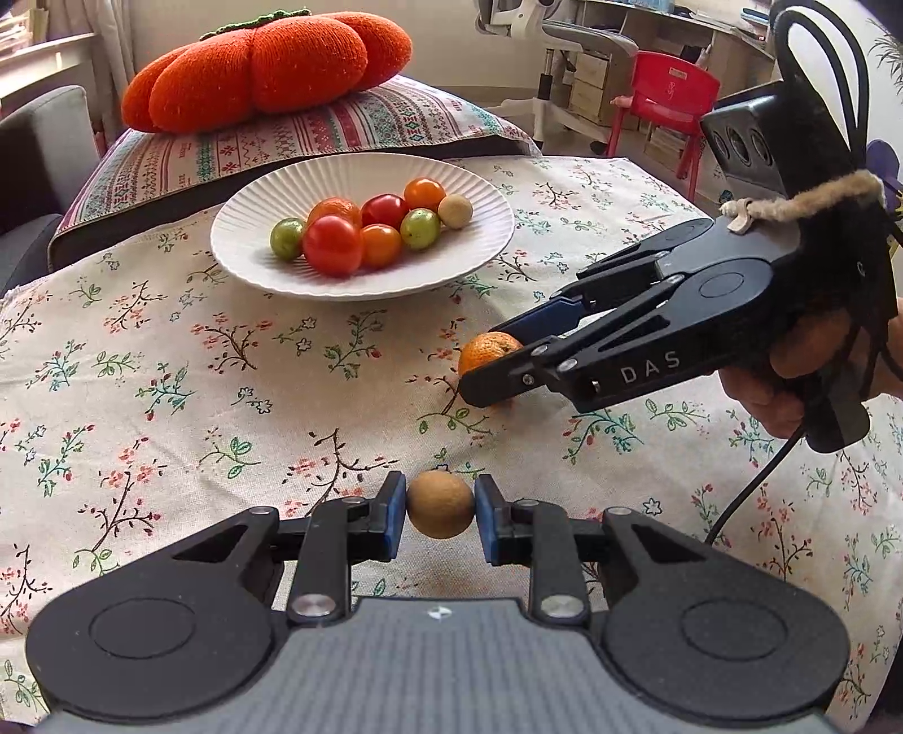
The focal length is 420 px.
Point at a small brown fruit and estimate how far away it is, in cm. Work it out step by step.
Position in the image: (441, 512)
Endpoints: (440, 470), (440, 540)
Span in pixels = 540 - 470 = 70 px
Real span ≈ 2.5 cm
Depth = focal length × real span / span in pixels = 420 × 2.5 / 70 = 15.0 cm
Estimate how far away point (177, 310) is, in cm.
25.3
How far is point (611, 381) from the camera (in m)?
0.134
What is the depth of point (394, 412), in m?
0.215
